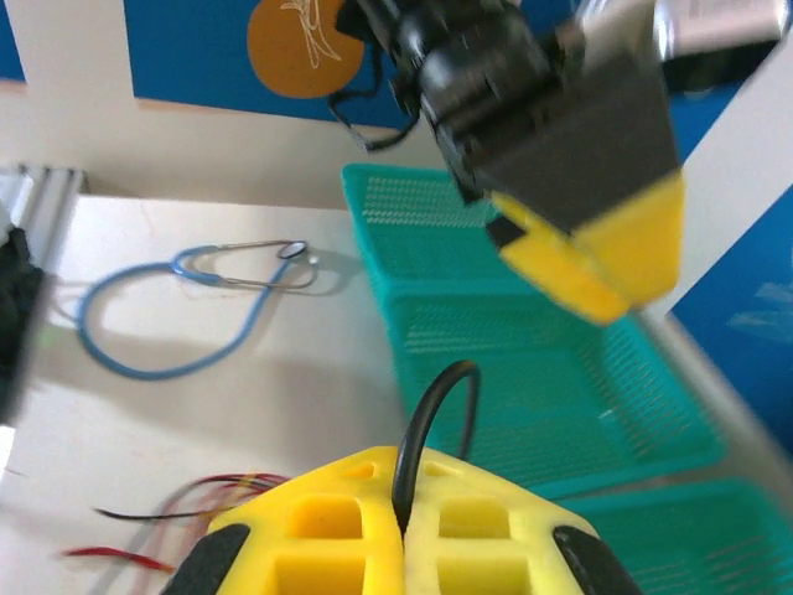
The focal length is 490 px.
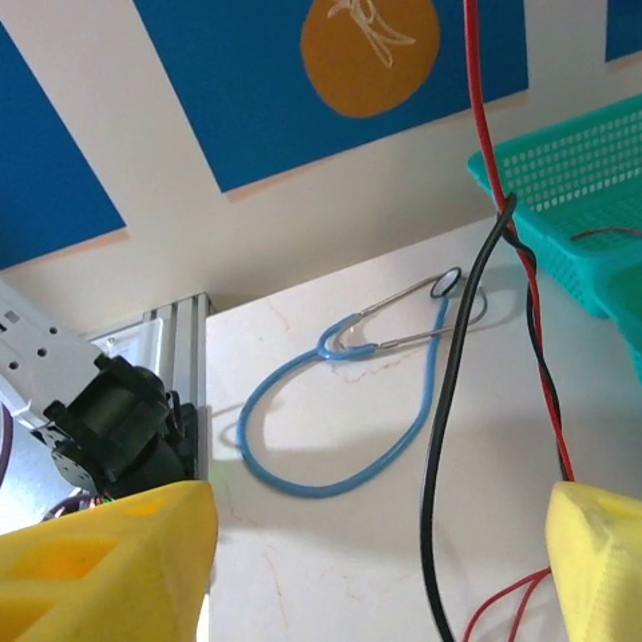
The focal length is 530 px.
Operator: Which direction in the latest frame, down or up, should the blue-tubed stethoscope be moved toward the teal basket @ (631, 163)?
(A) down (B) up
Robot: B
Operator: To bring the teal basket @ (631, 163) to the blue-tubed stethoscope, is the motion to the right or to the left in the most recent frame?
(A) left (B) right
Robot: A
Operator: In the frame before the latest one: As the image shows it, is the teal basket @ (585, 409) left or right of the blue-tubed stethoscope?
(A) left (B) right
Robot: B
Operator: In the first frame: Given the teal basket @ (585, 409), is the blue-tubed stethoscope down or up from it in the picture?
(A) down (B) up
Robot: B
